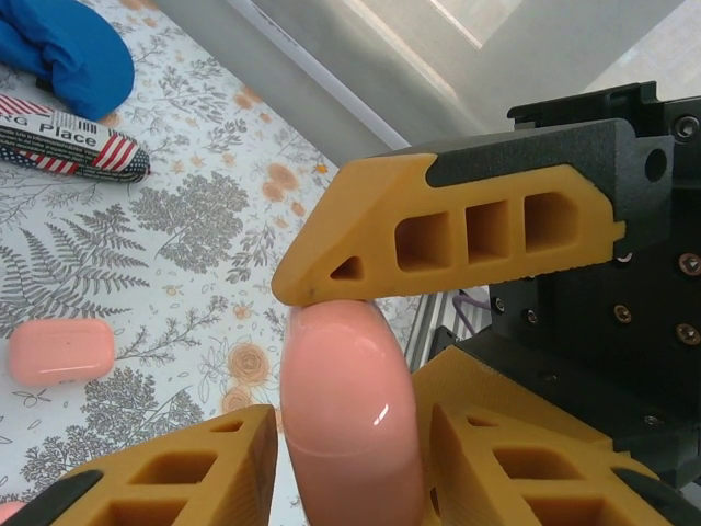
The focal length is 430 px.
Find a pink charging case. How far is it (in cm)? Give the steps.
Pixel: (348, 409)
Edges: (283, 422), (415, 409)
Span in pixels = sqrt((415 - 283)^2 + (422 - 409)^2) = 133 px
Actual span: about 2.1 cm
Depth = focal length * actual span / span in pixels = 430 * 2.1 / 133 = 6.8 cm
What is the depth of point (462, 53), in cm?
65.0
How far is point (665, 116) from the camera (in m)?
0.093
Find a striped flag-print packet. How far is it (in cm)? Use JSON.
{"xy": [71, 148], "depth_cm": 36.3}
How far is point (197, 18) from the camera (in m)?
0.727
